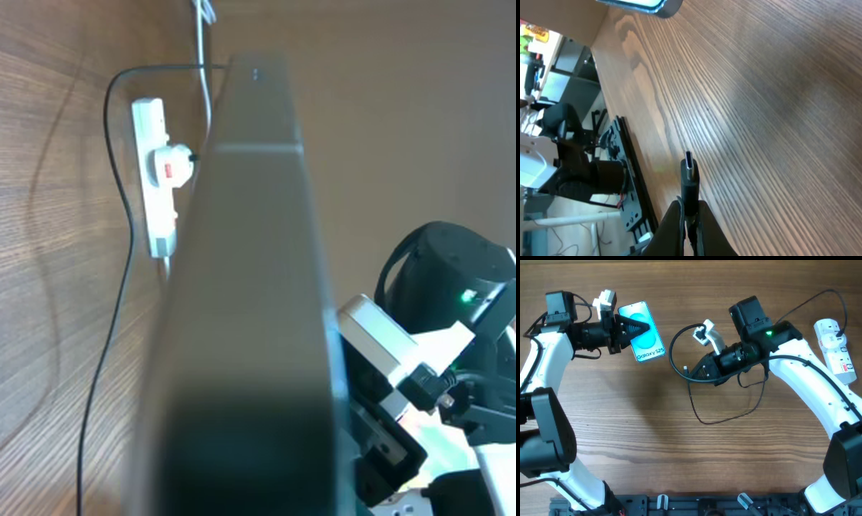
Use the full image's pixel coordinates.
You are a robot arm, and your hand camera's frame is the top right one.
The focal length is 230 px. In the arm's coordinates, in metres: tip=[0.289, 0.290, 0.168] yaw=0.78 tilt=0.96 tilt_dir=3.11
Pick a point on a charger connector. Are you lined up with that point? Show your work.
Charger connector: pixel (689, 174)
Spot straight below the gripper: (821, 192)
Offset right in the image ≈ 0.005 m (measured parallel to the ground, though from here the point appears left of the landing spot)
Offset up in the image ≈ 0.015 m
Image right, in the arm's axes = (cos(yaw), sin(yaw)) = (cos(0.78), sin(0.78)) = (0.711, 0.703)
Image up, in the arm's axes = (-sin(yaw), cos(yaw)) = (-0.703, 0.711)
Move = offset right × image right + offset up × image up = 0.005 × (0.711, 0.703) + 0.015 × (-0.703, 0.711) = (-0.007, 0.014) m
Target = tip + move = (0.289, 0.290) + (-0.007, 0.014) = (0.282, 0.304) m
Length of the move = √((-0.007)² + 0.014²) = 0.016 m
Lined up (within 0.02 m)? 0.016 < 0.02, so yes
